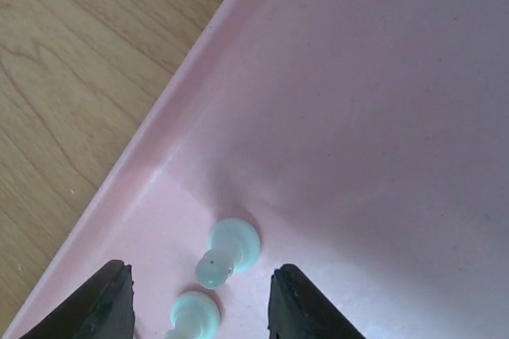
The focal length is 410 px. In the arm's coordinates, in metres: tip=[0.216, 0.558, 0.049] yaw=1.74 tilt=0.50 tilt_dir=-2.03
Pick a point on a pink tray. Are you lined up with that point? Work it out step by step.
Pink tray: pixel (347, 110)
Where the gripper would land: (220, 267)
Gap right in the image: about 0.027 m
Gap up in the image: about 0.040 m
Image right, in the arm's axes = (cos(yaw), sin(yaw)) = (cos(1.74), sin(1.74)) = (-0.168, 0.986)
Image up, in the arm's axes = (-sin(yaw), cos(yaw)) = (-0.986, -0.168)
Move = gap right * image right + gap up * image up = 0.027 * (-0.168, 0.986) + 0.040 * (-0.986, -0.168) = (-0.044, 0.020) m
Target = tip + move = (0.216, 0.558) + (-0.044, 0.020) = (0.172, 0.578) m
Distance to move = sqrt((-0.044)^2 + 0.020^2) = 0.048 m
Lined up (within 0.02 m)? 0.048 >= 0.02, so no
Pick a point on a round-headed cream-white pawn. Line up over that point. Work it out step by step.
Round-headed cream-white pawn: pixel (194, 315)
Where the gripper would land: (220, 267)
Gap right in the image: about -0.013 m
Gap up in the image: about -0.024 m
Image right, in the arm's axes = (cos(yaw), sin(yaw)) = (cos(1.74), sin(1.74)) = (-0.168, 0.986)
Image up, in the arm's axes = (-sin(yaw), cos(yaw)) = (-0.986, -0.168)
Move = gap right * image right + gap up * image up = -0.013 * (-0.168, 0.986) + (-0.024) * (-0.986, -0.168) = (0.026, -0.009) m
Target = tip + move = (0.216, 0.558) + (0.026, -0.009) = (0.242, 0.549) m
Distance to move = sqrt(0.026^2 + (-0.009)^2) = 0.028 m
Lined up before moving (within 0.02 m)? 0.028 >= 0.02, so no
